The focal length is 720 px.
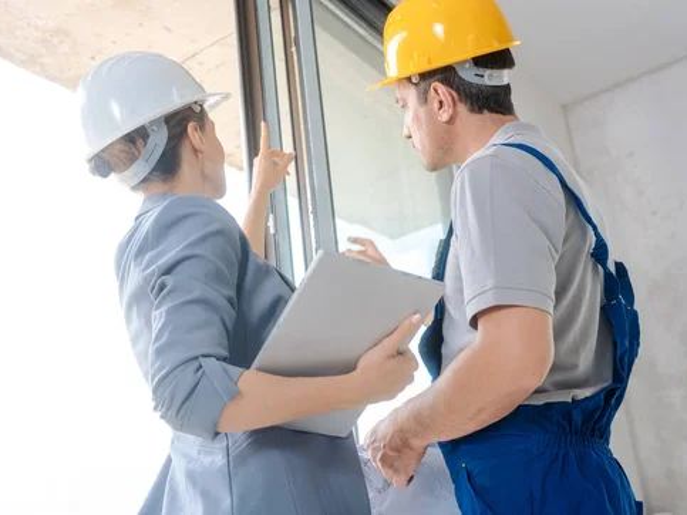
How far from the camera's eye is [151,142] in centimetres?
125

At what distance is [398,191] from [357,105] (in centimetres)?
35

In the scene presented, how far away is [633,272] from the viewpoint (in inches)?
133

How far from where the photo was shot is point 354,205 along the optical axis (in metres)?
2.36

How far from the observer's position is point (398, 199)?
262 centimetres

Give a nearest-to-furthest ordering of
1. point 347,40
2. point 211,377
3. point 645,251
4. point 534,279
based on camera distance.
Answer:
point 211,377 < point 534,279 < point 347,40 < point 645,251

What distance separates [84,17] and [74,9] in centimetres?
5

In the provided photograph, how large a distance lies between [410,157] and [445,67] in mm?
1298

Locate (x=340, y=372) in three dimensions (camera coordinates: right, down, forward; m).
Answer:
(0.00, 0.16, 1.00)

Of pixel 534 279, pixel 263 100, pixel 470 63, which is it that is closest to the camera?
pixel 534 279

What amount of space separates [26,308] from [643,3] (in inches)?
114

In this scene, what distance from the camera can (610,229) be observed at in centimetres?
352

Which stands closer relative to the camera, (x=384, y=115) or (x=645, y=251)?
(x=384, y=115)

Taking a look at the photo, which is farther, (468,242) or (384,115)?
(384,115)

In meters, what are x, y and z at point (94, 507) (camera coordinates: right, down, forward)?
(-0.95, 0.96, 2.79)

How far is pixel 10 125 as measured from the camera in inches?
120

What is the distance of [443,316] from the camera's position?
1.26m

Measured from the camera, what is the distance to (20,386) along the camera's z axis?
9.05 ft

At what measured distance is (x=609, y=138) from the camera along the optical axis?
11.8ft

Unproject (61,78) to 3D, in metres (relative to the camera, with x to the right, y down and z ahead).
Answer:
(-1.16, -0.74, 3.00)

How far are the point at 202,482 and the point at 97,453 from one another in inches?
81.2

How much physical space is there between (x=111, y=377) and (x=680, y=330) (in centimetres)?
248
